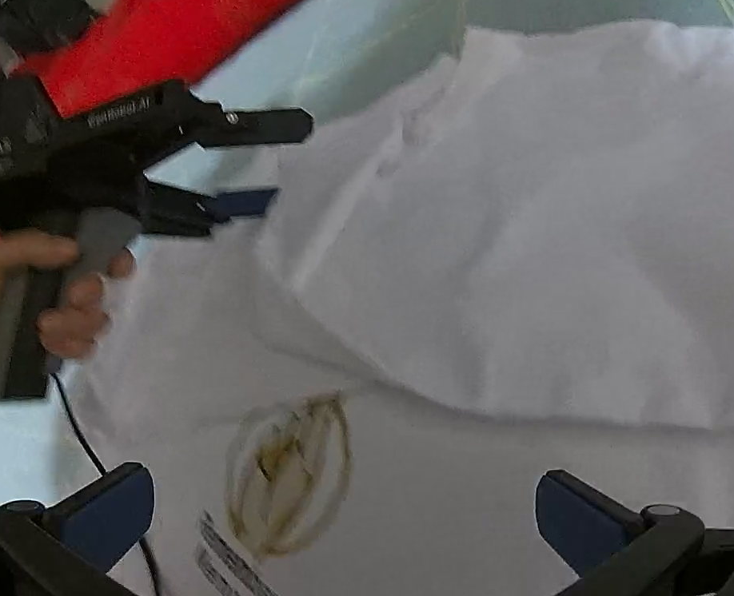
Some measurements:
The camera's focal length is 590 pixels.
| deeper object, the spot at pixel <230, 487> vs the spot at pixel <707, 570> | the spot at pixel <230, 487> |
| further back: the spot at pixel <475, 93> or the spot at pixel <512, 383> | the spot at pixel <475, 93> |
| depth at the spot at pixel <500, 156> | 25.6 cm |
